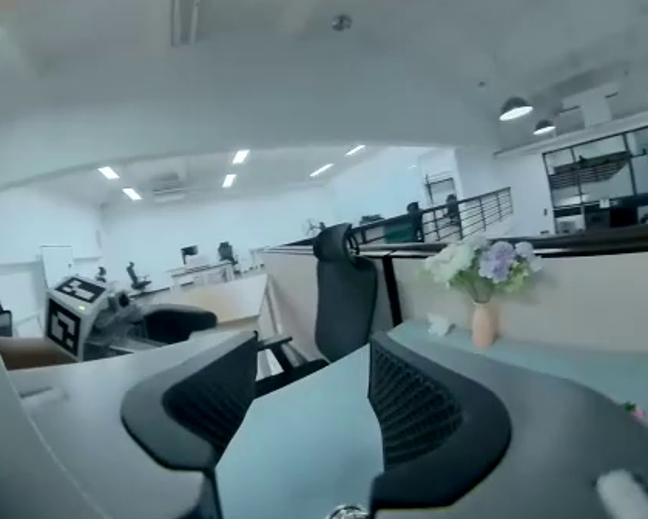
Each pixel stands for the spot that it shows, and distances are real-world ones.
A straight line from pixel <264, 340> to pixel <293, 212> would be 4.72m long.
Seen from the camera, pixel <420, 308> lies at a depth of 0.84m.
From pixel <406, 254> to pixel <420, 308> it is 0.21m.
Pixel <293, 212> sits 5.65m from the camera.
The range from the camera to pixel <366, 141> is 2.80m.
